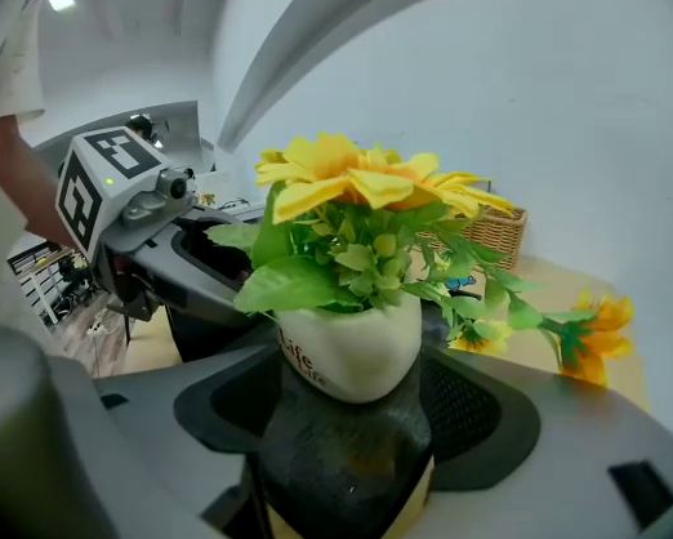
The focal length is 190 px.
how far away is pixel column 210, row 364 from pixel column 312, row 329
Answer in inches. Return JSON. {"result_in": 2.4}
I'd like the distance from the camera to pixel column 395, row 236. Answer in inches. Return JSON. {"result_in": 3.3}
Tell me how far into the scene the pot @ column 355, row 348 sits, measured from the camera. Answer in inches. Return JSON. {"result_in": 4.1}
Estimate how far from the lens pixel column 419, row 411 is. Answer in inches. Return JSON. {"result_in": 4.8}
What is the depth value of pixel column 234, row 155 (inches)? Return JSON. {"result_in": 79.1}
